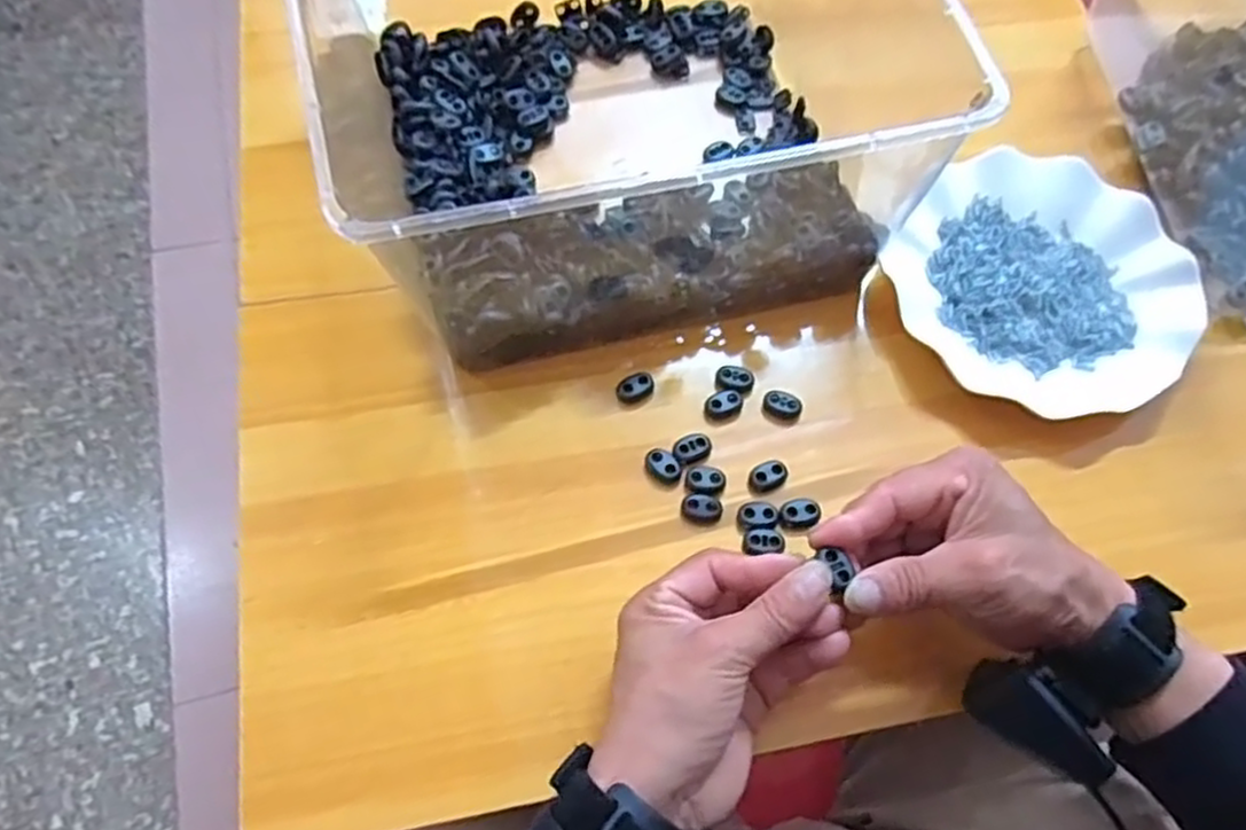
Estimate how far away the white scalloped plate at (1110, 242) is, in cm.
49.2
